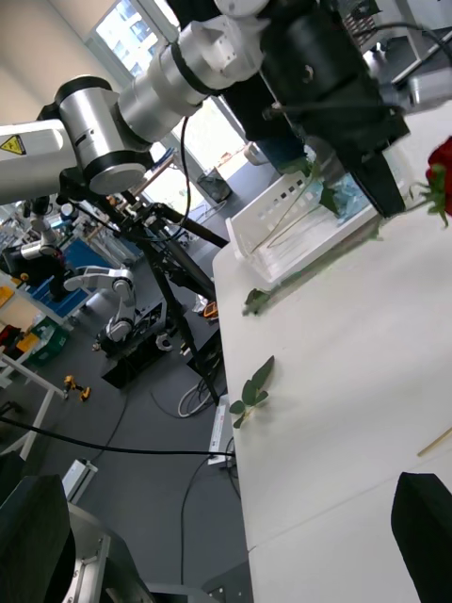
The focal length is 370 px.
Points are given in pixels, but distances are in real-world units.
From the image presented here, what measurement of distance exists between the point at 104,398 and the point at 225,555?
1747 millimetres

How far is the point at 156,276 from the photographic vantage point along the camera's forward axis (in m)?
1.39

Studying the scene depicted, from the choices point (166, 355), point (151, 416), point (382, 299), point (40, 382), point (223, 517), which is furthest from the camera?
point (40, 382)

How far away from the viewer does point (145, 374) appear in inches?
103.56

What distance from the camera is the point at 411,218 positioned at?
0.67 metres

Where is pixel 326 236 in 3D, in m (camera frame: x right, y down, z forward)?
(0.224, -0.141, 0.792)

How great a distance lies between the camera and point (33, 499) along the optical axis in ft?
0.28

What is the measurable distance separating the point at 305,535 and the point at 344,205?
59.1cm

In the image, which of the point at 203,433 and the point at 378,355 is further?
the point at 203,433

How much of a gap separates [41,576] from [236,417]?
1.817 ft

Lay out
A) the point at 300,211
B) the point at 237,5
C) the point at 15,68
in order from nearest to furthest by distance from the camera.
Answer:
1. the point at 237,5
2. the point at 300,211
3. the point at 15,68

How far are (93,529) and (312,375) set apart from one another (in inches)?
15.01

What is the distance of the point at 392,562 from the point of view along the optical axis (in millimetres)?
354

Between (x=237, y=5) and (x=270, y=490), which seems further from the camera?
(x=270, y=490)

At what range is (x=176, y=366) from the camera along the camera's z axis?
2.41 meters

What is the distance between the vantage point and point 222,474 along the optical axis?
157.6 centimetres

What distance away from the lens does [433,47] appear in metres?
2.73

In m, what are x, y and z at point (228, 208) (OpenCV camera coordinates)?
(0.069, -0.932, 3.668)

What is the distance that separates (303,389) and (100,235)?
4.10 metres

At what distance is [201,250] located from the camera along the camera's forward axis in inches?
136.37

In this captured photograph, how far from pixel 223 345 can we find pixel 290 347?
0.19 m

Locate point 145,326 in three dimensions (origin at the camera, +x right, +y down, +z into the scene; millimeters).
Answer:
(-557, 173, 2724)

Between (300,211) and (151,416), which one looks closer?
(300,211)
